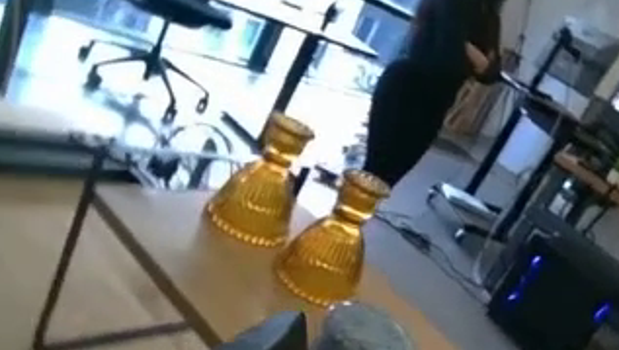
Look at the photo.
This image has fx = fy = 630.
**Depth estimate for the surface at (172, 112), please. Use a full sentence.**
The distance from the camera to the surface at (172, 112) is 3.53 meters.

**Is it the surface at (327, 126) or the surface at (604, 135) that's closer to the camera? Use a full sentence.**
Depth-wise, of the surface at (327, 126) and the surface at (604, 135), the nearer is the surface at (604, 135).

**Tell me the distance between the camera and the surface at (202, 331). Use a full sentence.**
Along the camera's viewing axis, the surface at (202, 331) is 0.39 meters out.

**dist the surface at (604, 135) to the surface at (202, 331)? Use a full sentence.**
distance from the surface at (604, 135) to the surface at (202, 331) is roughly 3.37 meters

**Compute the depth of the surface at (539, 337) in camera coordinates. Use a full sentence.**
As far as I can tell, the surface at (539, 337) is 2.85 meters from the camera.

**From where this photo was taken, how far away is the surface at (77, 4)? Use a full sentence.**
From the viewpoint of this photo, the surface at (77, 4) is 3.63 meters away.

